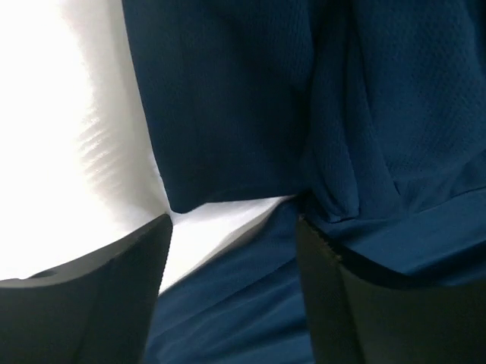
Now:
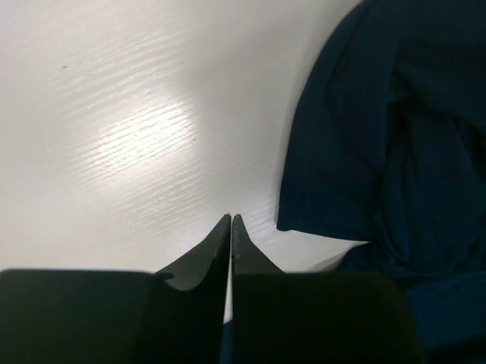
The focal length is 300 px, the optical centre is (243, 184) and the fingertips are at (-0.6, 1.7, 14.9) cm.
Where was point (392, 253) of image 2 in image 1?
[330, 207]
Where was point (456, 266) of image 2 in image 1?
[420, 204]
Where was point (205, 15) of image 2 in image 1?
out of view
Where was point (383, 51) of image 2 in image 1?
out of view
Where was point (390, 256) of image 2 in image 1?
[329, 211]
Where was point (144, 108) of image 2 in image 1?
out of view
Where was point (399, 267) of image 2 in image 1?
[345, 221]
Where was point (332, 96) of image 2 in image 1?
out of view
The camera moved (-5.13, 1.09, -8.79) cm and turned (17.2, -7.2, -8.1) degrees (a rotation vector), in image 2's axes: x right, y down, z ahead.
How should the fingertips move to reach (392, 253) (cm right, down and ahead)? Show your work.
Same point in image 1: (330, 207)
Lens distortion: small
Without the rotation = (330, 207) rotated by (-17.2, 7.2, 8.1) degrees = (370, 323)
Disparity in y = 323 - 253 = 70 px
Pixels from centre = 323 - 184 = 139 px
Depth = (focal length * move down - pixels from centre * move ahead) / disparity = (300 * 1.09 - 139 * (-8.79)) / 70 = (327 - (-1221.81)) / 70 = 1548.81 / 70 = 22.1 cm
Right of the camera = (x - centre x) * depth / focal length = (392 - 243) * 22.1 / 300 = 11.0 cm
Down from the camera = (y - centre y) * depth / focal length = (253 - 184) * 22.1 / 300 = 5.1 cm
Offset = (right, down, depth) - fingertips = (11.0, 5.1, 22.1) - (-0.6, 1.7, 14.9) = (11.6, 3.4, 7.2) cm
Between the fingers? no
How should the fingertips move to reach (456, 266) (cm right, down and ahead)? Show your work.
Same point in image 1: (420, 204)
Lens distortion: small
Without the rotation = (420, 204) rotated by (-17.2, 7.2, 8.1) degrees = (482, 339)
Disparity in y = 339 - 266 = 73 px
Pixels from centre = 339 - 184 = 155 px
Depth = (focal length * move down - pixels from centre * move ahead) / disparity = (300 * 1.09 - 155 * (-8.79)) / 73 = (327 - (-1362.45)) / 73 = 1689.45 / 73 = 23.1 cm
Right of the camera ≈ 16.7 cm
Down from the camera ≈ 6.4 cm
Offset = (right, down, depth) - fingertips = (16.7, 6.4, 23.1) - (-0.6, 1.7, 14.9) = (17.3, 4.7, 8.2) cm
Between the fingers? no
